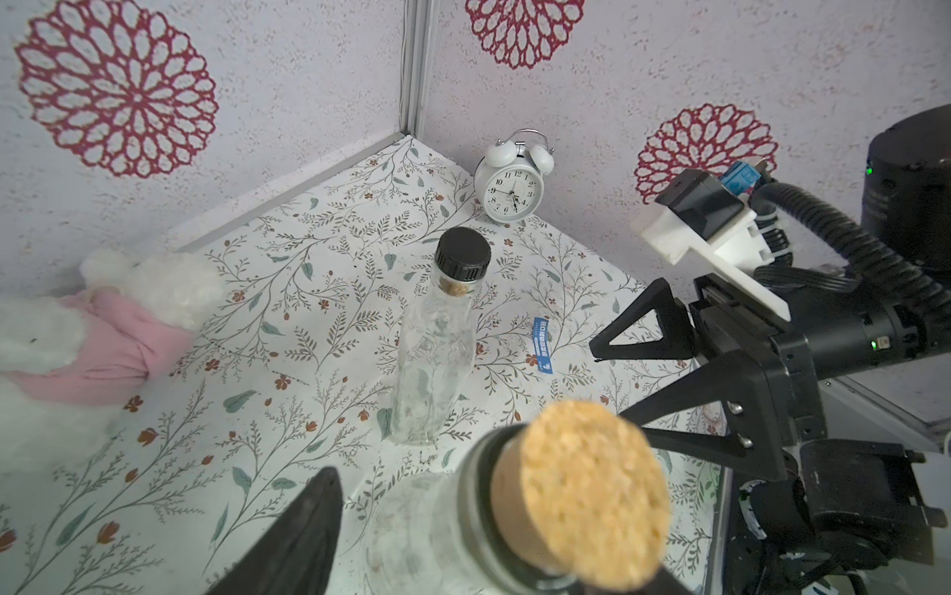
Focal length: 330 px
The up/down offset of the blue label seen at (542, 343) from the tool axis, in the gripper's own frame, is 18.0 centimeters down.
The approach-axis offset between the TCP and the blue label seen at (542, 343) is 32.1 centimeters.
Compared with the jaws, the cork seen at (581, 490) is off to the right.
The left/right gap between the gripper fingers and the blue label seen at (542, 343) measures 12.5 centimeters to the right.
